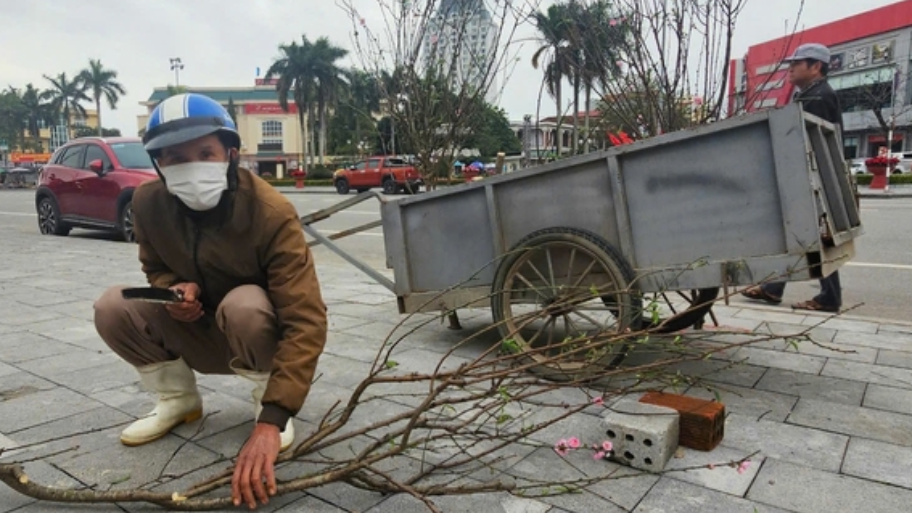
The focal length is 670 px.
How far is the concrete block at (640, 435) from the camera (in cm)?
237.3
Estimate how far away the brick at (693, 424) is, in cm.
251.4
